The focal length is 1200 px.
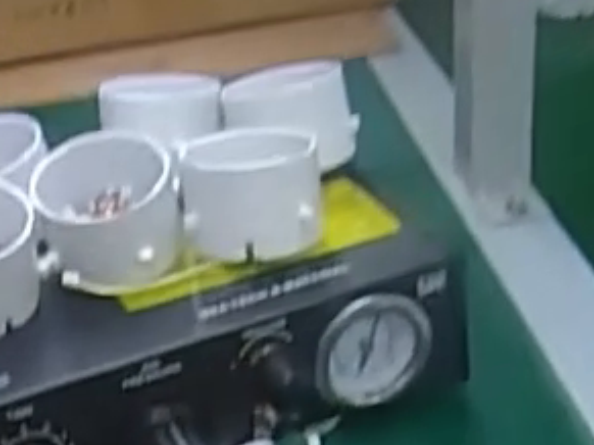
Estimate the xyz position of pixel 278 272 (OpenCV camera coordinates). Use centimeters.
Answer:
(-0.7, 1.8, 42.6)

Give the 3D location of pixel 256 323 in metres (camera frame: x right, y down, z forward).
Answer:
(-0.014, 0.035, 0.411)

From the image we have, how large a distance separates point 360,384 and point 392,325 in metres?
0.03

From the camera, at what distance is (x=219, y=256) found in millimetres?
432

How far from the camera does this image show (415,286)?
0.43m

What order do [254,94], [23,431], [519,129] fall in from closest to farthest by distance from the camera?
[23,431] < [254,94] < [519,129]

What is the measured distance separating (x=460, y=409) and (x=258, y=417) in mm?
84

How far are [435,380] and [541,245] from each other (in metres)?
0.14

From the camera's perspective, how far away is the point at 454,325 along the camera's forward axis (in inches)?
17.39

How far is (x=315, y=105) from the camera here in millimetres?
469

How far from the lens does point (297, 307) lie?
0.41 metres

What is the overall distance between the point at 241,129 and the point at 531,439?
16.0 centimetres

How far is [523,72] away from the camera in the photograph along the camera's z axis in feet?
1.88

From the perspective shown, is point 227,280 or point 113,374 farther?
point 227,280

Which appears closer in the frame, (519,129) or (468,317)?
(468,317)

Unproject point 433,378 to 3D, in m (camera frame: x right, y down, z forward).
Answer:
(0.051, 0.058, 0.447)

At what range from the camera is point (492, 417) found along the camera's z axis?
455 mm

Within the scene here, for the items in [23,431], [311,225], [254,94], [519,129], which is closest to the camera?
[23,431]

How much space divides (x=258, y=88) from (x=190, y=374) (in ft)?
0.42

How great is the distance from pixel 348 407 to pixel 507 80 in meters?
0.21

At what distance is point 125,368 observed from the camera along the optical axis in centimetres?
39.1

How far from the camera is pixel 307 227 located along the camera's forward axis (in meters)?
0.42

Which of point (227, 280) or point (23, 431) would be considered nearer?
point (23, 431)
